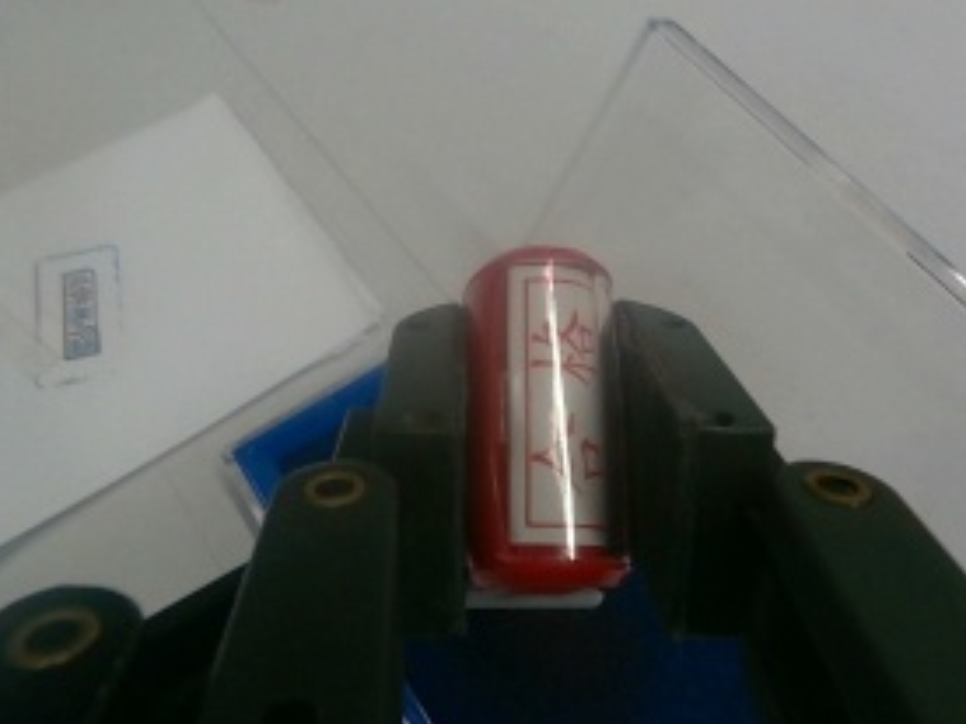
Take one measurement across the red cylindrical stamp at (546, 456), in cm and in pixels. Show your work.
Real size ≈ 4.3 cm
Edge pixels: (543, 249), (548, 592)
Size in pixels = √((548 − 543)² + (592 − 249)²) = 343 px
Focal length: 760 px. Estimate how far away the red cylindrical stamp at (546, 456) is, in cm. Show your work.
Depth = focal length × real size / size in pixels = 760 × 4.3 / 343 = 9.5 cm
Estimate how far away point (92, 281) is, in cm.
22.3
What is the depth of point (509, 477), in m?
0.088
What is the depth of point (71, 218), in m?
0.234
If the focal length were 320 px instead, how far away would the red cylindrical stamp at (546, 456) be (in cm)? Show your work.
Depth = focal length × real size / size in pixels = 320 × 4.3 / 343 = 4.0 cm
